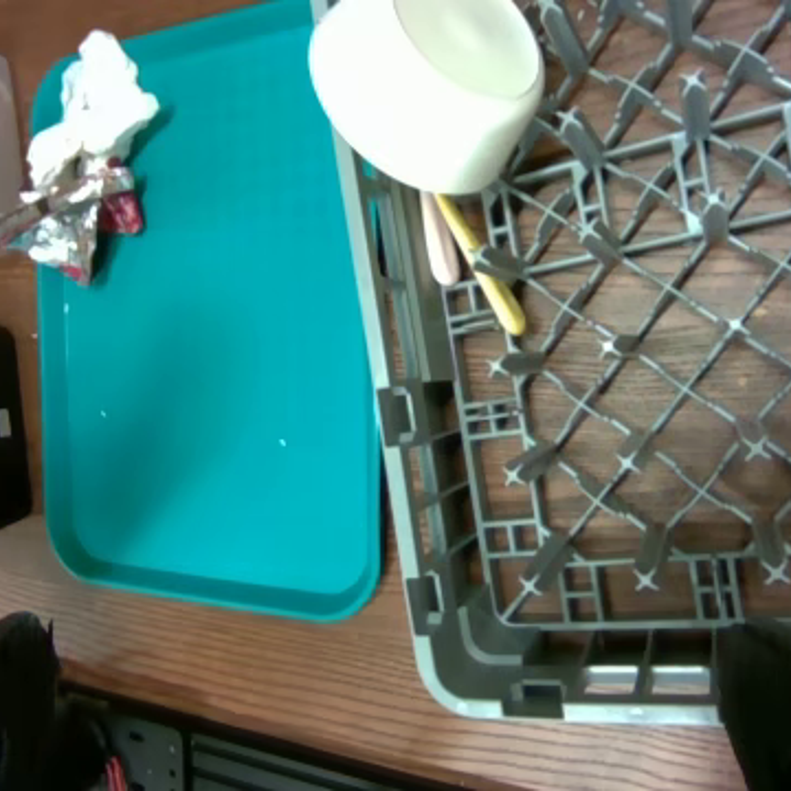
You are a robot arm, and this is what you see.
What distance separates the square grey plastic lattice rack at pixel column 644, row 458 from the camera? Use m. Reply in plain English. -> Depth: 0.390 m.
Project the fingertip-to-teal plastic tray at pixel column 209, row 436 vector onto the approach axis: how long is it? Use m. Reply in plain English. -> Close to 0.390 m.
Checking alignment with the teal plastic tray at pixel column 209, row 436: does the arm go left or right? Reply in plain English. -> I'm going with left.
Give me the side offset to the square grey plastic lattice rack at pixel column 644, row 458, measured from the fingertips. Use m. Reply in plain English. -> Approximately 0.139 m right.
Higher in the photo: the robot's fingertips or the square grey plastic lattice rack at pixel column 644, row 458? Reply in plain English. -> In the photo, the square grey plastic lattice rack at pixel column 644, row 458 appears higher than the robot's fingertips.
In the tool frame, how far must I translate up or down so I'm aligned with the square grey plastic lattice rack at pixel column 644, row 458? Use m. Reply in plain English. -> Go 0.124 m down.
